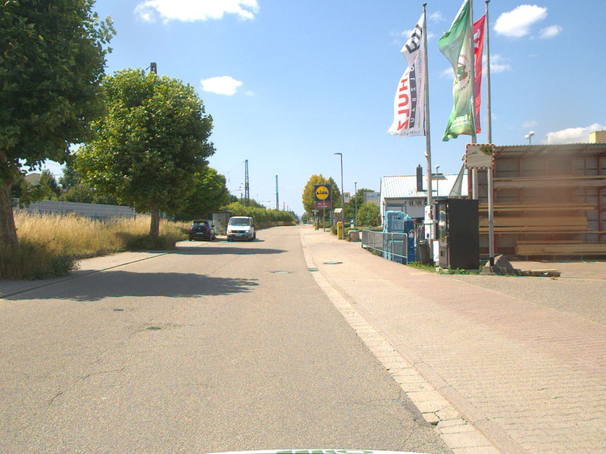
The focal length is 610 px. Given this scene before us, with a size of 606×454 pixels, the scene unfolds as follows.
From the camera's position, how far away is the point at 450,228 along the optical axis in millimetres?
17074

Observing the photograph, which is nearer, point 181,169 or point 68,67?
point 68,67

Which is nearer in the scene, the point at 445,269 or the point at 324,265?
the point at 445,269

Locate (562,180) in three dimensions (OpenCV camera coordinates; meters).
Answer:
(14.04, -2.40, 33.37)

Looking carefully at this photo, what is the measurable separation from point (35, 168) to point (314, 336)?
11.6 meters

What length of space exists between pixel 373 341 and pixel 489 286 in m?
6.16

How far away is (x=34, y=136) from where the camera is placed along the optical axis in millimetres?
15470

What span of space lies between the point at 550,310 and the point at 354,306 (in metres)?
3.44

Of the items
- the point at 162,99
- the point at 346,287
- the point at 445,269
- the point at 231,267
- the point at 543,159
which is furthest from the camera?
the point at 543,159

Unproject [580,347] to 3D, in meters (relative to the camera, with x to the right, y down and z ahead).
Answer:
(3.21, 1.33, 7.14)

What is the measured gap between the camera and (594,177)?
33.3 metres

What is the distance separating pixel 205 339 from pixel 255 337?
66 cm

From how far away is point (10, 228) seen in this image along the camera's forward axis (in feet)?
54.8

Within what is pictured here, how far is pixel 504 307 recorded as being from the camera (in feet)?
33.7

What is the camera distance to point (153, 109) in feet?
104

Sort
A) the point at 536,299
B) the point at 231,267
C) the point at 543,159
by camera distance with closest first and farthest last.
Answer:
the point at 536,299 < the point at 231,267 < the point at 543,159

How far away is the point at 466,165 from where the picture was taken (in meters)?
17.3

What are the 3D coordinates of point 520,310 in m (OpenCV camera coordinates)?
(3.51, 1.27, 9.92)

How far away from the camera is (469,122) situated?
18.0m

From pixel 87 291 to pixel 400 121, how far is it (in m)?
11.5

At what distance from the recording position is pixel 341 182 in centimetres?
4730

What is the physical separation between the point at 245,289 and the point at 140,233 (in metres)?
23.2

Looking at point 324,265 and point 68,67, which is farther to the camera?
point 324,265
